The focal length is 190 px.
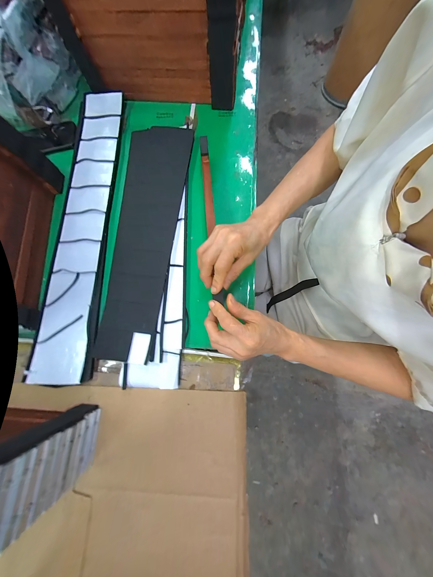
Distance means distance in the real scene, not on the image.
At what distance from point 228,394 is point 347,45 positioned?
1928mm

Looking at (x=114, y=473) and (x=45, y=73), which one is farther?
(x=45, y=73)

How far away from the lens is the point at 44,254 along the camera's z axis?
0.384 meters

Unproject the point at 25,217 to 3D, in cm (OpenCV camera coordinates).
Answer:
(-35.7, -13.4, 35.5)

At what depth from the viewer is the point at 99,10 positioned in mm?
342

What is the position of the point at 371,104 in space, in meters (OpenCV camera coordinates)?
(0.151, -0.180, 0.185)

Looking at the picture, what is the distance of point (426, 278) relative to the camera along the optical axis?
0.476 ft

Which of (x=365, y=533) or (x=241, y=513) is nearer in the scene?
(x=241, y=513)

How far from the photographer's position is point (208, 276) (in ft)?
0.866

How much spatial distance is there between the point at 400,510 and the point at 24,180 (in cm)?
164.5

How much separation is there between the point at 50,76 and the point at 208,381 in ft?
2.352

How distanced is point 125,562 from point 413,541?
1.236 meters

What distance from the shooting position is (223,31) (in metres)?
0.337

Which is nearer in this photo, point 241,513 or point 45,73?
point 241,513

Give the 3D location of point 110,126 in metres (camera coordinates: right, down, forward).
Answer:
(-0.246, -0.377, 0.441)

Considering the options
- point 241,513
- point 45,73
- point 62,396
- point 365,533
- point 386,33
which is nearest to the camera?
point 241,513

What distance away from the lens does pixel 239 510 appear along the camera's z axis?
268 mm

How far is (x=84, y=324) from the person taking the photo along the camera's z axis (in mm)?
333

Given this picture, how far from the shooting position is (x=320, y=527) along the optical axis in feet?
2.590

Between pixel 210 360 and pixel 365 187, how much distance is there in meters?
0.299

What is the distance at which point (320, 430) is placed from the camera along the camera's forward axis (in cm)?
86.7

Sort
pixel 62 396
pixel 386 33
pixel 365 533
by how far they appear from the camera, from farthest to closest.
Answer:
pixel 386 33 → pixel 365 533 → pixel 62 396

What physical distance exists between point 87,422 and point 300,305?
439 millimetres
